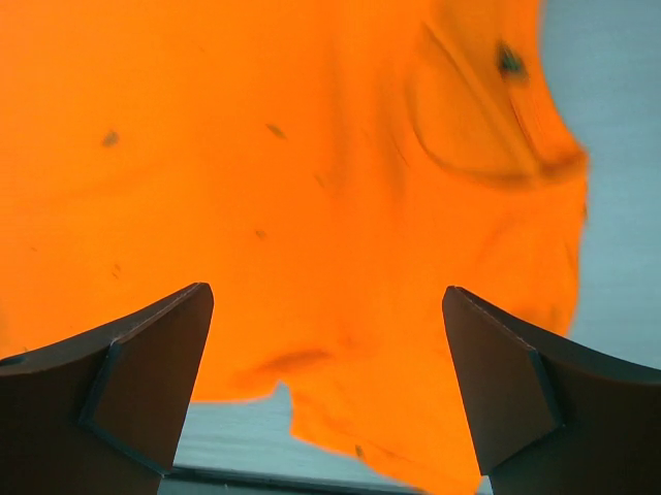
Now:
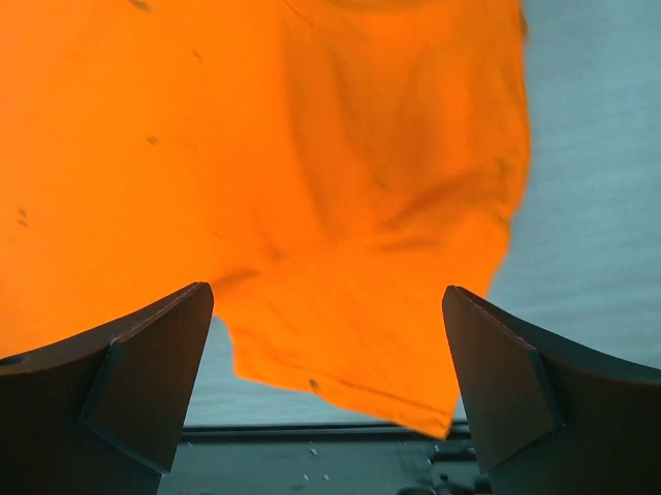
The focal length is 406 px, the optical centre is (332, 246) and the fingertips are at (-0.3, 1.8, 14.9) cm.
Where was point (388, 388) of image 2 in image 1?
[424, 461]
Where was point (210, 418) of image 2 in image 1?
[251, 465]
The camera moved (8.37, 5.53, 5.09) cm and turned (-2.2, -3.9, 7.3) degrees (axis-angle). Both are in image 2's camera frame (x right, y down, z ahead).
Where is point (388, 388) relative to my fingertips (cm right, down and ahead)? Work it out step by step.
Same point in image 1: (424, 461)
Lens distortion: small
Without the rotation = (424, 461) rotated by (2.2, 3.9, -7.3) degrees = (477, 430)
Shift in x = 477 − 388 = 89 px
Pixels from centre = 477 − 332 = 145 px
Depth = (focal length × move right − pixels from centre × move ahead) / shift = (406 × 8.37 − 145 × 5.09) / 89 = (3398.22 − 738.05) / 89 = 2660.17 / 89 = 29.9 cm
Right of the camera = (x − centre x) × depth / focal length = (388 − 332) × 29.9 / 406 = 4.1 cm
Down from the camera = (y − centre y) × depth / focal length = (388 − 246) × 29.9 / 406 = 10.5 cm
From the fingertips = (right, down, depth) − fingertips = (4.1, 10.5, 29.9) − (-0.3, 1.8, 14.9) = (4.4, 8.7, 15.0) cm
Between the fingers? no
